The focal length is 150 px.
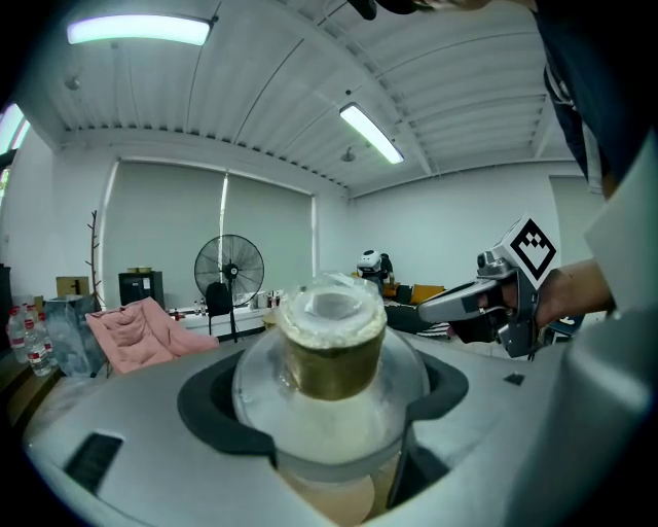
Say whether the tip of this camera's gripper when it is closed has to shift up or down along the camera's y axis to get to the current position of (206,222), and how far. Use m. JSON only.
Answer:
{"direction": "up", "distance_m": 0.680}

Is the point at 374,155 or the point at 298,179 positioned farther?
the point at 298,179

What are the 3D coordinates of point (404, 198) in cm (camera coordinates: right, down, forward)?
(161.8, -142.4, 301.4)

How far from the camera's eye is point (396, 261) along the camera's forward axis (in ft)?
10.466

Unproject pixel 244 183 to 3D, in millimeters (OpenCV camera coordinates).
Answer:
(-1486, -1407, 2346)

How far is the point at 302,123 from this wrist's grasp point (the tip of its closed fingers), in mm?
2491

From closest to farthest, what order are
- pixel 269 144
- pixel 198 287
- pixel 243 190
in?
pixel 198 287 < pixel 269 144 < pixel 243 190

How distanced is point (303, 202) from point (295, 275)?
1579 millimetres

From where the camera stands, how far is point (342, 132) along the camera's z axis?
183.5 cm

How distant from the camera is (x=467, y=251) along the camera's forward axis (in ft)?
7.242

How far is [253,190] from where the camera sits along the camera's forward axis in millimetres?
2470

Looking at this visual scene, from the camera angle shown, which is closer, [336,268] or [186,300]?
[186,300]

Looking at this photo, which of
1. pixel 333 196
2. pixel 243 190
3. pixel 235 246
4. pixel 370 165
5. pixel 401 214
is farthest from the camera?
pixel 333 196

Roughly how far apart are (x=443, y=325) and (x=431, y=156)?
284.0cm

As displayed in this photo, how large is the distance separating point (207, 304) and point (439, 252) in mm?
3960

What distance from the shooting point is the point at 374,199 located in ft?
11.582

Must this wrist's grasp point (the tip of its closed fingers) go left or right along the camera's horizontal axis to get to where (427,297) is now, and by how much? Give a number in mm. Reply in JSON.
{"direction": "right", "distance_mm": 1748}

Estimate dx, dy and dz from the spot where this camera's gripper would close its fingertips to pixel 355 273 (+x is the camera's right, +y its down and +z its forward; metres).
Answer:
(0.644, 0.176, 3.767)

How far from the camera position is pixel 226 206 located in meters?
2.170

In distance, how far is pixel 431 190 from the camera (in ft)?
8.555

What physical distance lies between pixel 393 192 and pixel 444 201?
1133mm

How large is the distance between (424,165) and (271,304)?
3.576m

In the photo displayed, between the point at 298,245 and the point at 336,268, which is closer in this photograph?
the point at 298,245

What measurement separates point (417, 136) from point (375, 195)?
1.785 meters

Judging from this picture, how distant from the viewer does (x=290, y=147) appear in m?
2.166

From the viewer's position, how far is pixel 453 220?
235.5 cm

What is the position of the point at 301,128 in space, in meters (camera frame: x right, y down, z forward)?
(-0.382, -1.890, 1.738)
